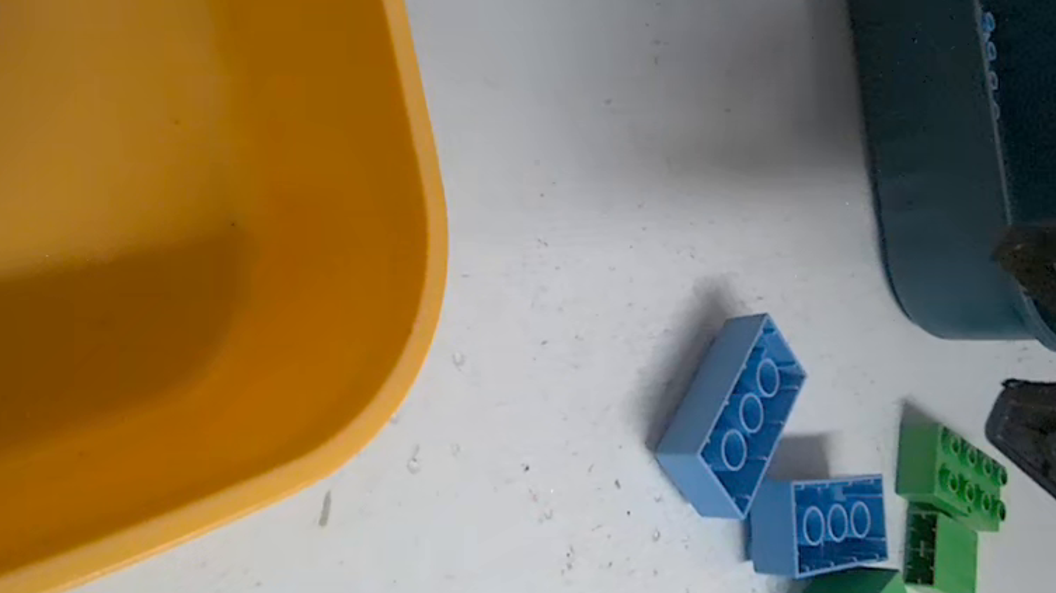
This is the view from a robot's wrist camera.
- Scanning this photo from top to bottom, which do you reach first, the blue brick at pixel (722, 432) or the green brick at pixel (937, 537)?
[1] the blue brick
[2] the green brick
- [1] the blue brick
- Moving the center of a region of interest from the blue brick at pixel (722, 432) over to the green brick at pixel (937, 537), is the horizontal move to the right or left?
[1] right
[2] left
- [1] right
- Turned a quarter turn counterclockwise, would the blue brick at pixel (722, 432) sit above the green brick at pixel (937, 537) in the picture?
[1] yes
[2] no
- [2] no
